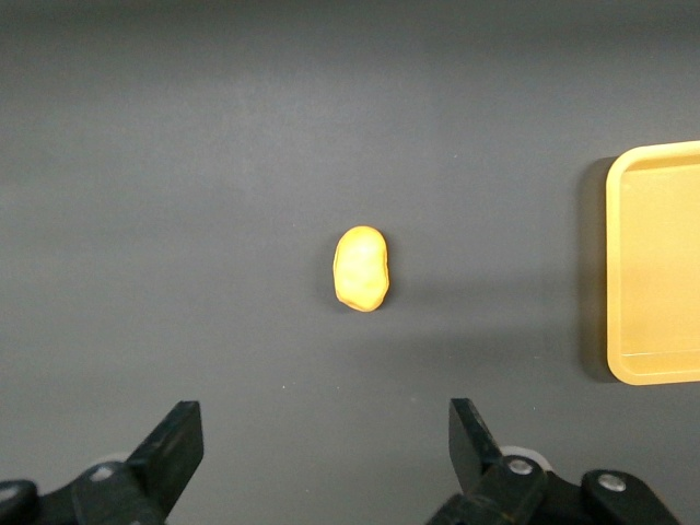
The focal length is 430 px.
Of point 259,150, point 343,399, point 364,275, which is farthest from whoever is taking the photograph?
point 343,399

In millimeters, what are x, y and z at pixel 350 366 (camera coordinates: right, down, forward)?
(-3, 119, 506)

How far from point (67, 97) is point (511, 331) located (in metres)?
0.57

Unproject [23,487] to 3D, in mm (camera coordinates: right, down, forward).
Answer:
(-78, 52, 100)

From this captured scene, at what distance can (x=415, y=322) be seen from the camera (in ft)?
1.63

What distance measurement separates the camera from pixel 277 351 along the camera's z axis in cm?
50.6

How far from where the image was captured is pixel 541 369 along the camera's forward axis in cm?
49.7

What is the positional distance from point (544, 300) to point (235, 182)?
0.38 meters

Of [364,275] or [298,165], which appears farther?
[298,165]

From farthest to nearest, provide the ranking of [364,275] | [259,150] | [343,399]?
[343,399]
[259,150]
[364,275]

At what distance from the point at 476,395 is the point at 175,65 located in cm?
51.0

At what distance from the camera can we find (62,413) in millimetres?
528

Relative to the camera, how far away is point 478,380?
502 mm

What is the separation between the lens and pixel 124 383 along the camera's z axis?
519 mm

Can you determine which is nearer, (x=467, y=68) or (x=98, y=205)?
(x=467, y=68)

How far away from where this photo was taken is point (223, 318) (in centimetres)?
50.3

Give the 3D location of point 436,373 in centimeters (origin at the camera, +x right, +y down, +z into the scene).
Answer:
(9.9, 12.6, 50.3)

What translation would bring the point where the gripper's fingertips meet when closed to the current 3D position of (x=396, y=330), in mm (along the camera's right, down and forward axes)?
(61, 12, 333)

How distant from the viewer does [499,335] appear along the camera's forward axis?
49.3 cm

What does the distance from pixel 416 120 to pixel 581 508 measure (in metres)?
0.42

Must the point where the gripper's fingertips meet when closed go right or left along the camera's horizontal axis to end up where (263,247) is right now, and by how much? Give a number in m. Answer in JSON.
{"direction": "left", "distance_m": 0.094}

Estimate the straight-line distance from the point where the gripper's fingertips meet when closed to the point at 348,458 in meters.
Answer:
0.40

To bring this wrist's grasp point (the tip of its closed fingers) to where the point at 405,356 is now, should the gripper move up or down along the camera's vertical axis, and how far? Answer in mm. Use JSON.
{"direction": "down", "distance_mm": 43}

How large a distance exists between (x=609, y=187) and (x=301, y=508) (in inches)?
20.52

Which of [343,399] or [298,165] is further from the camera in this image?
[343,399]

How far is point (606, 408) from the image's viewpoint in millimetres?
500

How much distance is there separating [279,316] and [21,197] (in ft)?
1.09
